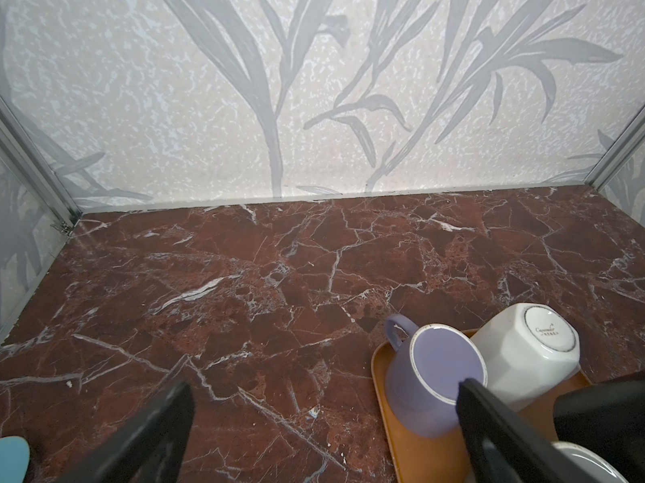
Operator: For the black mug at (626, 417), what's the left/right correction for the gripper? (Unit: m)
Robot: right by 0.227
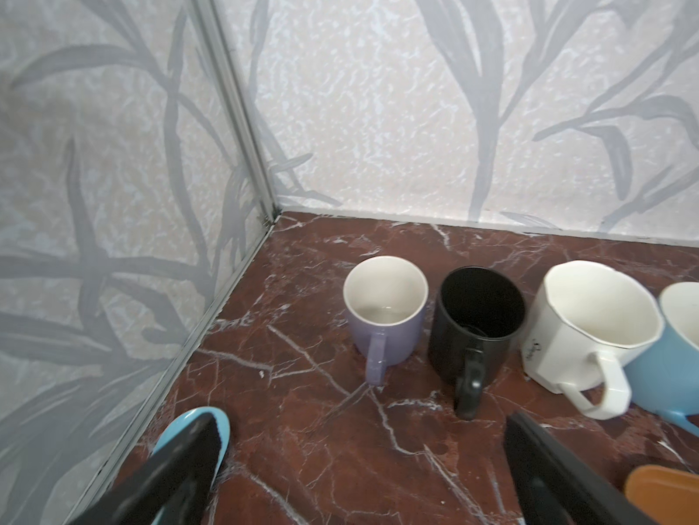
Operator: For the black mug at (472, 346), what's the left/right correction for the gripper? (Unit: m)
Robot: right by 0.098
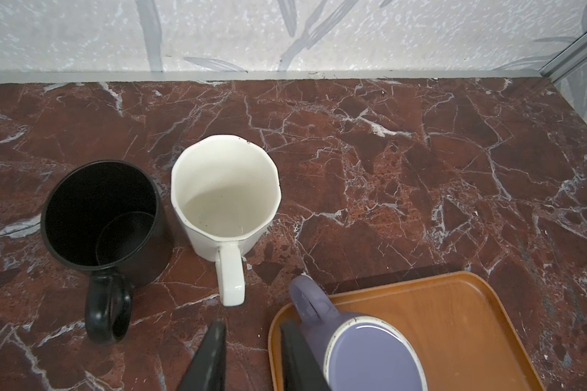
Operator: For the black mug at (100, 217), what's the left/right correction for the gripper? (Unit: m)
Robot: left by 0.148
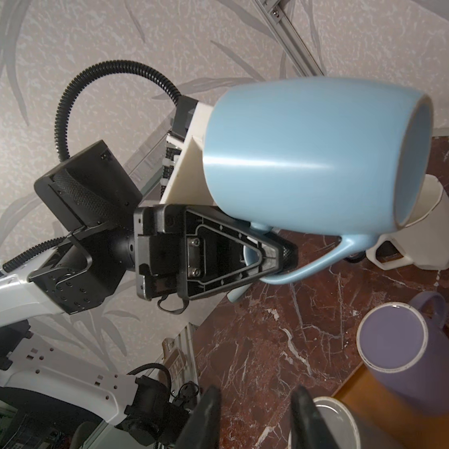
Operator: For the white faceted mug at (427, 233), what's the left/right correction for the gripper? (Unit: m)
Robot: right by 0.215
